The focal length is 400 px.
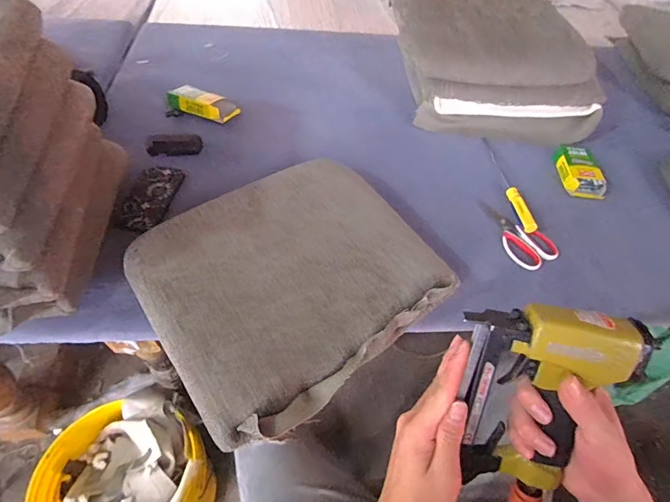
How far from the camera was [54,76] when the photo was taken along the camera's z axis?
638mm

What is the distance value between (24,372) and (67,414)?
172mm

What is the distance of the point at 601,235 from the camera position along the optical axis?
0.795m

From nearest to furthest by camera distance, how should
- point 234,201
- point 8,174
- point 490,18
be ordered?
point 8,174
point 234,201
point 490,18

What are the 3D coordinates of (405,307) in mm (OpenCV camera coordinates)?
(112, 89, 628)

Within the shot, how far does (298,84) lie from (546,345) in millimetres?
940

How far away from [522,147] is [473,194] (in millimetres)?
211

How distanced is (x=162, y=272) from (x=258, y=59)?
28.39 inches

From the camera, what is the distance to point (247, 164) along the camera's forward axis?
0.887 m

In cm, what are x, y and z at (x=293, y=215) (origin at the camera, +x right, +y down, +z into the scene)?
(-7.1, -6.2, 71.1)

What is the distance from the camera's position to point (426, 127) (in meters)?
0.937

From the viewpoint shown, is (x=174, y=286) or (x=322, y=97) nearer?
(x=174, y=286)

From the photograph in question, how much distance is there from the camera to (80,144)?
68.3cm

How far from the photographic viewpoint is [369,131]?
95.4 cm

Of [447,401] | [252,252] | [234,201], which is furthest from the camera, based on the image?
[234,201]

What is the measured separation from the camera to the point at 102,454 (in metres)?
0.947

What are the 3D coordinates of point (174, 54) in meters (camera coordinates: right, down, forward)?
(-0.425, -0.523, 1.085)

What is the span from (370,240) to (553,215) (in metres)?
0.429

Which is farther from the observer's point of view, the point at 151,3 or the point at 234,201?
the point at 151,3

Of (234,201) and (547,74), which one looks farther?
(547,74)

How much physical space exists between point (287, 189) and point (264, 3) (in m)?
1.253

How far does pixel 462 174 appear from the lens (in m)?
0.886

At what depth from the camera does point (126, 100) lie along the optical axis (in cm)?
97.7
